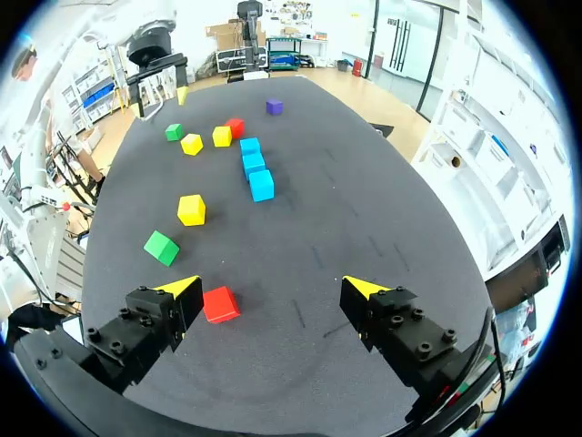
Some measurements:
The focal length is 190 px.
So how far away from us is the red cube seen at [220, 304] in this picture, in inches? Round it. 7 inches
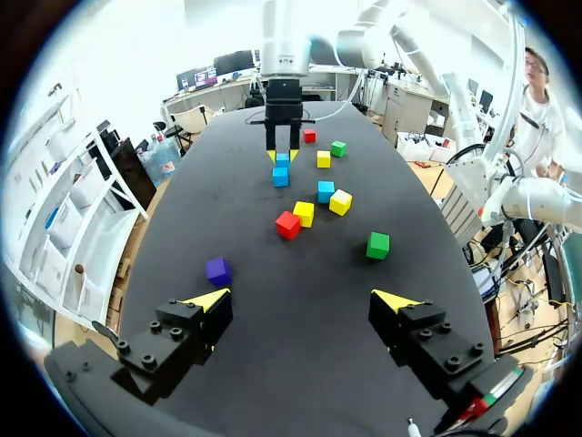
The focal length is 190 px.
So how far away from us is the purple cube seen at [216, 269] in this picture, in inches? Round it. 10 inches
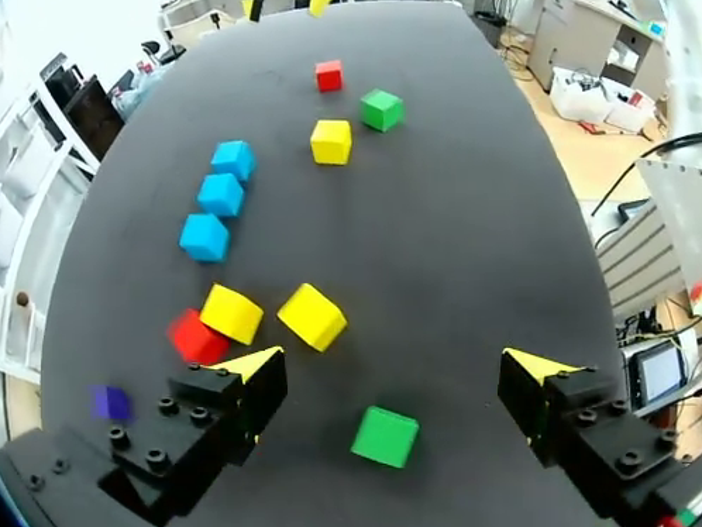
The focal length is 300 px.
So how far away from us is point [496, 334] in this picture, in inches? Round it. 8 inches
